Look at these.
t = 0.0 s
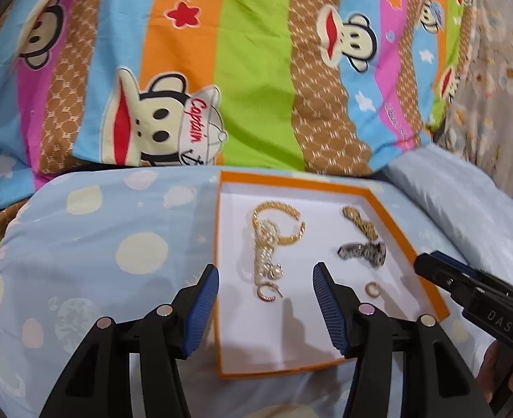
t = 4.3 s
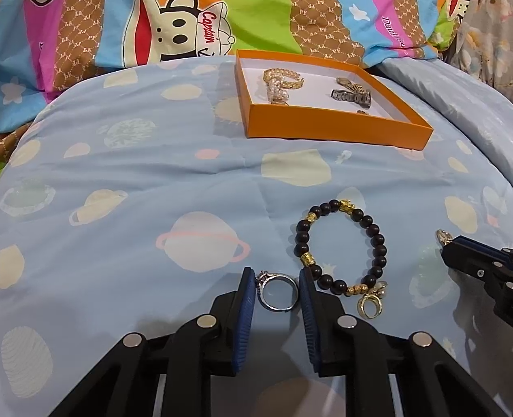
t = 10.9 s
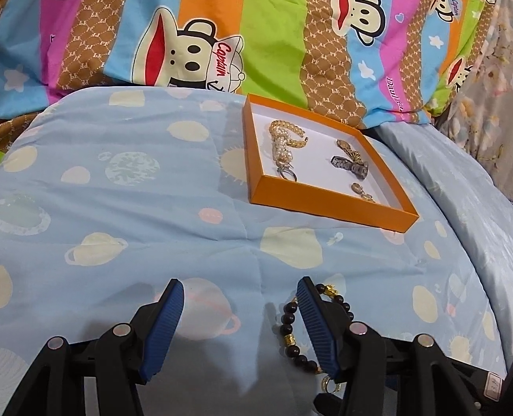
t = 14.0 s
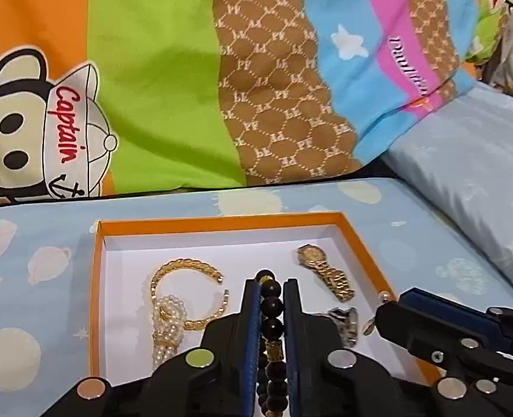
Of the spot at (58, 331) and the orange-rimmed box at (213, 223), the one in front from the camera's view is the spot at (58, 331).
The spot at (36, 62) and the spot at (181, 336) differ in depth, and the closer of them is the spot at (181, 336).
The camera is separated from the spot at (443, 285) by 293 mm.
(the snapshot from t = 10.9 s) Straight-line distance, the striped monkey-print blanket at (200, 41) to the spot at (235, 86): 113 mm.
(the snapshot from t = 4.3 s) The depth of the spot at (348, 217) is 161 mm.
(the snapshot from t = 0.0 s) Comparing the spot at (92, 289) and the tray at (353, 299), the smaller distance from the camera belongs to the tray at (353, 299).
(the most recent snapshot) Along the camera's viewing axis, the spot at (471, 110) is 598 mm out.
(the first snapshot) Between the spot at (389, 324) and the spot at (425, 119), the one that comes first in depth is the spot at (389, 324).
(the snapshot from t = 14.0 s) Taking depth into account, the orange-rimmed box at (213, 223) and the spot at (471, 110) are 599 mm apart.
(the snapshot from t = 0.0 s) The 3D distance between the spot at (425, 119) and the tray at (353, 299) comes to 770 mm.
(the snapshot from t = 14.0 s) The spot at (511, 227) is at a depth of 326 mm.
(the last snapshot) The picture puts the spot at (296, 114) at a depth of 405 mm.
